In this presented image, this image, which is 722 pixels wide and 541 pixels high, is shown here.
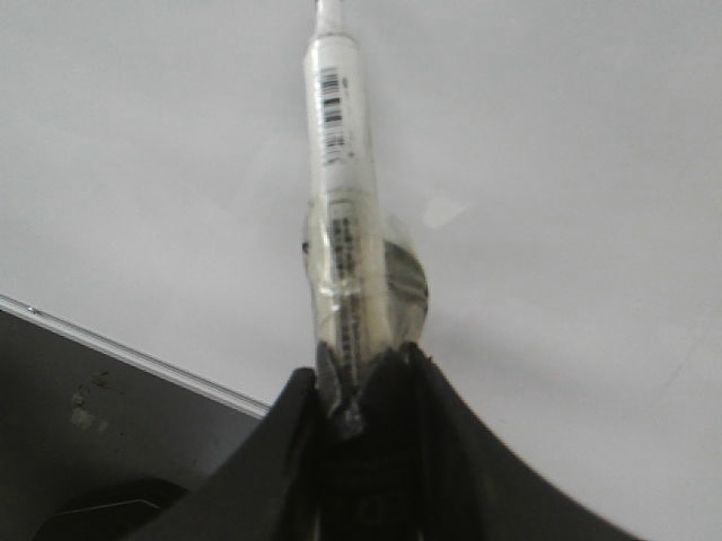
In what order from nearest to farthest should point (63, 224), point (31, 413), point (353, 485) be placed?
point (353, 485), point (63, 224), point (31, 413)

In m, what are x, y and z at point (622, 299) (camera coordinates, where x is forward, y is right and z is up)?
(0.216, 0.102, -0.016)

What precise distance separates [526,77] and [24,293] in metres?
0.356

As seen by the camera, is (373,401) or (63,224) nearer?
(373,401)

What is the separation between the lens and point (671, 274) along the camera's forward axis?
202 millimetres

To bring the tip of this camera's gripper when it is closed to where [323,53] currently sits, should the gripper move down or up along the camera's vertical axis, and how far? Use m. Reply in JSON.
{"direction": "up", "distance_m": 0.080}

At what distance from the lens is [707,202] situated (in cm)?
18.0

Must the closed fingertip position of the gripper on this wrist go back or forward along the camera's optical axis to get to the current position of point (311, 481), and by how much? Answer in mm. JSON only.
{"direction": "back", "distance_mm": 43}

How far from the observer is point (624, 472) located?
0.279 m

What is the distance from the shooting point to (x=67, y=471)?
3.427ft

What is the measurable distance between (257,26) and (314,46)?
0.075 meters

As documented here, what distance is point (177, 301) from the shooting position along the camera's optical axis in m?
0.323

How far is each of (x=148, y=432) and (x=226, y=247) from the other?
36.08 inches

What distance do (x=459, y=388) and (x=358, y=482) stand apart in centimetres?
21.1

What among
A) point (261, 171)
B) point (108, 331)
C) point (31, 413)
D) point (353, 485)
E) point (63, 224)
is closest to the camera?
point (353, 485)

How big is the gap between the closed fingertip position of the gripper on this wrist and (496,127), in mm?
115

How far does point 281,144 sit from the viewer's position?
227mm

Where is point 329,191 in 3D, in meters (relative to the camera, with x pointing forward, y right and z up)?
(0.122, -0.006, 0.015)

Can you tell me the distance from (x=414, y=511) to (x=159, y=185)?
23.4 cm

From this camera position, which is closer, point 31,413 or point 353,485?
point 353,485

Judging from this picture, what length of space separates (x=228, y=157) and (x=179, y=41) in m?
0.049

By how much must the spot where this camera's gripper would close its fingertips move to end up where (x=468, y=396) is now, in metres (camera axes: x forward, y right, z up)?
(0.169, 0.054, -0.039)

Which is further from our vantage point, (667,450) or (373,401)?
(667,450)

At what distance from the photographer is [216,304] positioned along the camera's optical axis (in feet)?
1.026

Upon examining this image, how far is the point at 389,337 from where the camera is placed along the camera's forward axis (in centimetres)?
11.5

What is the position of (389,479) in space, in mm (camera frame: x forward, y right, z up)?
(73, 4, -29)

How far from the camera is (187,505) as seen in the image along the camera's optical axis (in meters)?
0.067
